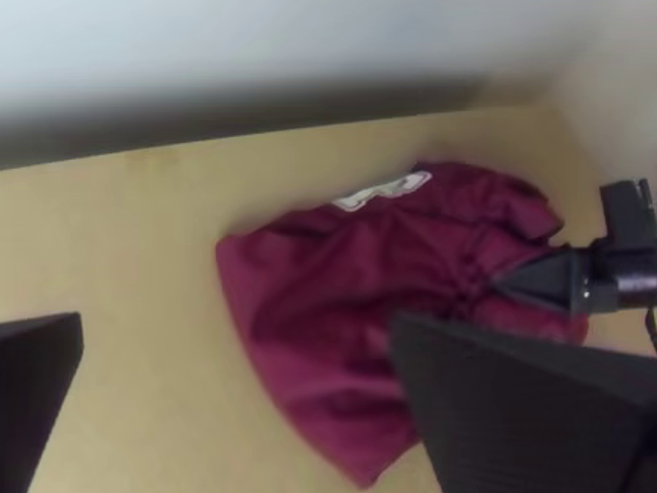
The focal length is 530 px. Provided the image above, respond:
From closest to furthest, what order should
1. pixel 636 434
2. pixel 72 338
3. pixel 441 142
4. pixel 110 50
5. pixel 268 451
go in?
1. pixel 636 434
2. pixel 72 338
3. pixel 268 451
4. pixel 110 50
5. pixel 441 142

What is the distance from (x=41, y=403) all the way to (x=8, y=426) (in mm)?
13

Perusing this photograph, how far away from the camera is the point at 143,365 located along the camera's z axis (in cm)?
31.5

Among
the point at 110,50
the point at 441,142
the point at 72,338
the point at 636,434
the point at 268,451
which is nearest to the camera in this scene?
the point at 636,434

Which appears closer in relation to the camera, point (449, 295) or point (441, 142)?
point (449, 295)

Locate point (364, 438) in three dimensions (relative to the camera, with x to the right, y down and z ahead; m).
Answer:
(0.028, 0.134, 0.350)

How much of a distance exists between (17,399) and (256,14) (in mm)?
463

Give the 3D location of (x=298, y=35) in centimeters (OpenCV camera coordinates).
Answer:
(-2.7, -22.1, 52.3)

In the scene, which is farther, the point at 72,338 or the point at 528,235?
the point at 528,235

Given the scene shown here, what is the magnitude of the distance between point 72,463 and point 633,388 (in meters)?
0.303

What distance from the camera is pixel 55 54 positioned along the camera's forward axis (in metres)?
0.386

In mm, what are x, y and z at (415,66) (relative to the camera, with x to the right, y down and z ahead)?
(128, -246, 695)

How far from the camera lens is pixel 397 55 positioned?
64.6 cm

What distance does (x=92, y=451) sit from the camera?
275 millimetres

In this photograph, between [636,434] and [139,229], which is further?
[139,229]

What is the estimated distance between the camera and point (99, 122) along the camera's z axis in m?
0.501

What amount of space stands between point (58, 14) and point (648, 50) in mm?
1323

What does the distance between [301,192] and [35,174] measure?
21.4cm

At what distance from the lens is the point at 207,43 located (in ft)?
1.542

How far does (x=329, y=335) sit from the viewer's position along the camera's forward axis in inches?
14.68

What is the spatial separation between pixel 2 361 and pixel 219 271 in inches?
11.70

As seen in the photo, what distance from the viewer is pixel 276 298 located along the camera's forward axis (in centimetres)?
36.9

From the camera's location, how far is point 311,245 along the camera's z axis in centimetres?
40.0
